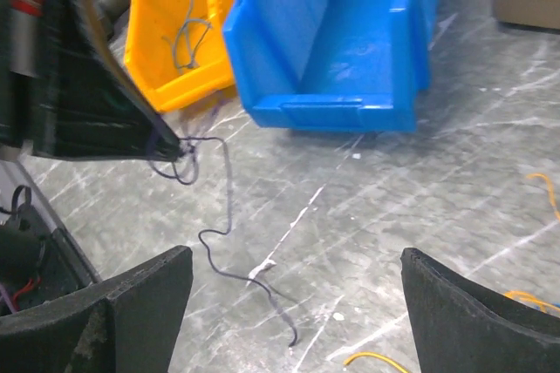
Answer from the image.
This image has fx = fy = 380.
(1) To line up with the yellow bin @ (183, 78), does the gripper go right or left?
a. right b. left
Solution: b
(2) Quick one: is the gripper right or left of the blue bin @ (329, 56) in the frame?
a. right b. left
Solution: b
